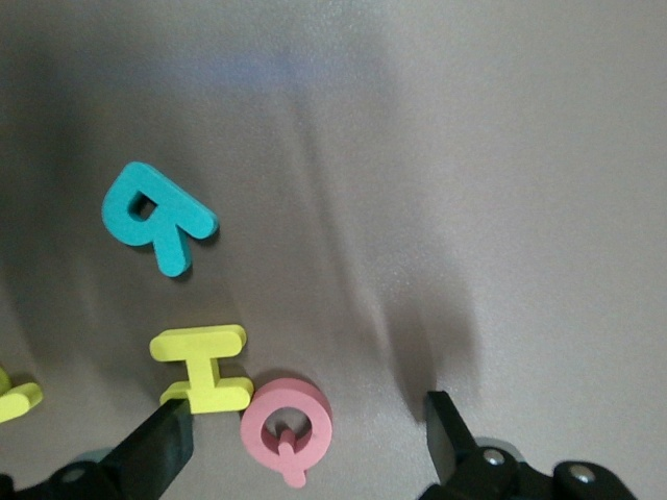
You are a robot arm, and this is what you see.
[request] Do you know how wide the teal R-like letter located at 179,216 is? Round it.
[reply] About 3 cm, judging by the image.
